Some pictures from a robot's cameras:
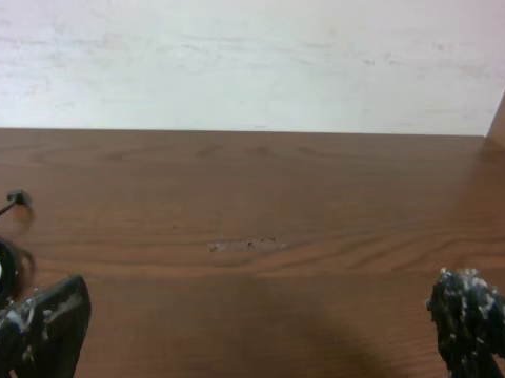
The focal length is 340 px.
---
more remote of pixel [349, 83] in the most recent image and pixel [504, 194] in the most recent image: pixel [349, 83] in the most recent image
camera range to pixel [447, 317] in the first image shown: 8.7 centimetres
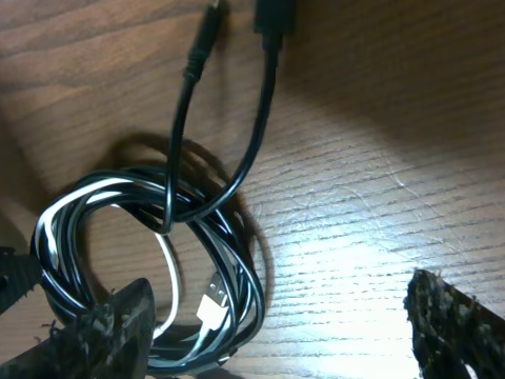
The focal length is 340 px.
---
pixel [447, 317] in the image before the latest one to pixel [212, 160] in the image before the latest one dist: 45.3 centimetres
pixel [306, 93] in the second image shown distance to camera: 14.0 centimetres
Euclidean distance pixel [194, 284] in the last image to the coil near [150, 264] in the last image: 2.8 centimetres
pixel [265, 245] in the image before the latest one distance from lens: 36.2 centimetres
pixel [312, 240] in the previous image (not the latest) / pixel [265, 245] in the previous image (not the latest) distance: 5.4 centimetres
